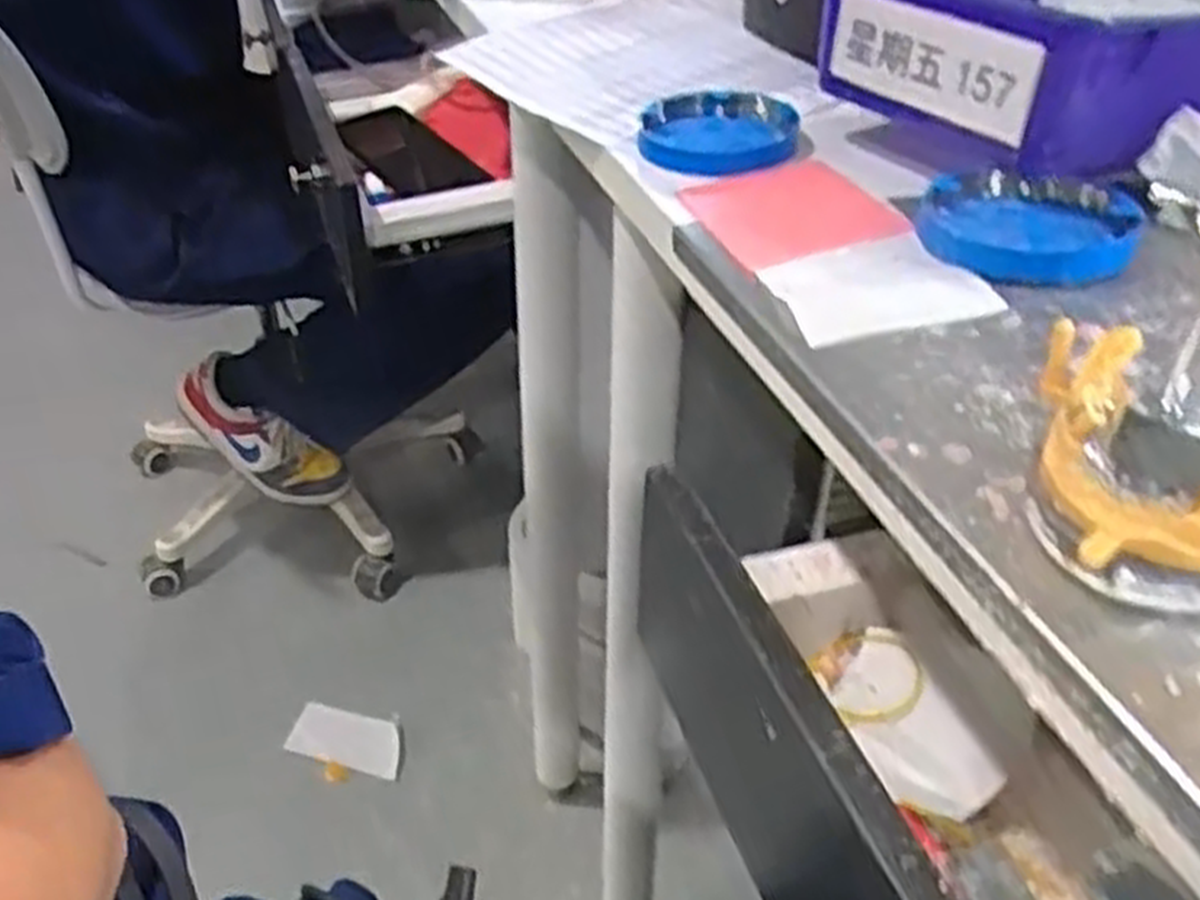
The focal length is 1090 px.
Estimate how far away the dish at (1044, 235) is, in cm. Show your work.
Edge pixels: (911, 216), (1139, 247)
Actual span ~ 9.1 cm
Span in the image = sqrt((1139 - 911)**2 + (247 - 216)**2) = 230 px
Distance = focal length * actual span / span in the image = 1090 * 9.1 / 230 = 43.1 cm
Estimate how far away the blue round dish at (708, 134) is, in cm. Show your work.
Edge pixels: (637, 134), (800, 134)
Actual span ~ 8.3 cm
Span in the image = 800 - 637 = 163 px
Distance = focal length * actual span / span in the image = 1090 * 8.3 / 163 = 55.5 cm
